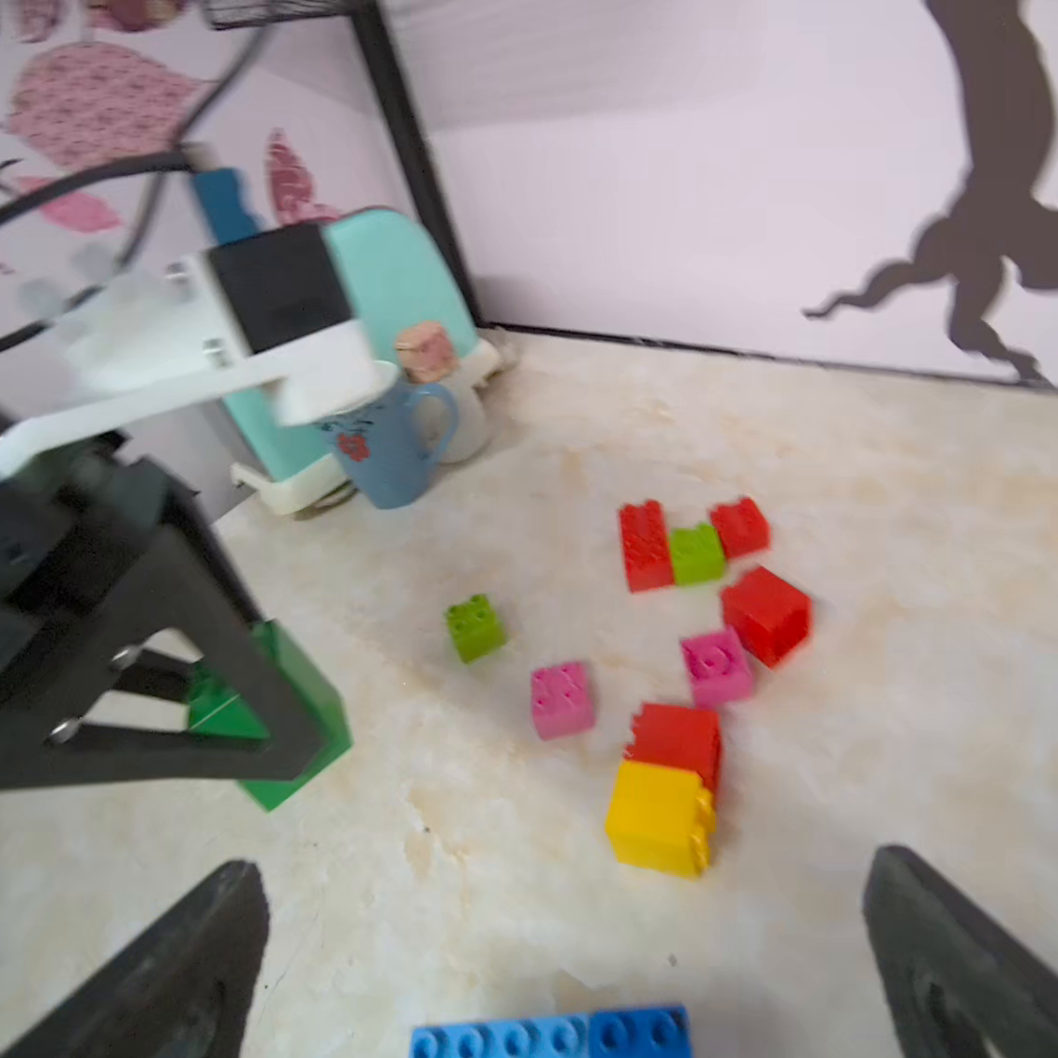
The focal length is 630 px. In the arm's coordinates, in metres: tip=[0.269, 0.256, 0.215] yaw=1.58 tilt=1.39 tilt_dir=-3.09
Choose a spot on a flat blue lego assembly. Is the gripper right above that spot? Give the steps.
Flat blue lego assembly: pixel (545, 1057)
Where the gripper would land: below the image
Gap right in the image ≈ -0.045 m
Gap up in the image ≈ 0.021 m
Image right, in the arm's axes = (cos(yaw), sin(yaw)) = (cos(1.58), sin(1.58)) = (-0.009, 1.000)
Image up, in the arm's axes = (-sin(yaw), cos(yaw)) = (-1.000, -0.009)
Move = gap right * image right + gap up * image up = -0.045 * (-0.009, 1.000) + 0.021 * (-1.000, -0.009) = (-0.021, -0.045) m
New position = tip + move = (0.269, 0.256) + (-0.021, -0.045) = (0.248, 0.211) m
Distance to move = sqrt((-0.021)^2 + (-0.045)^2) = 0.050 m
Lined up (within 0.02 m)? 0.050 >= 0.02, so no
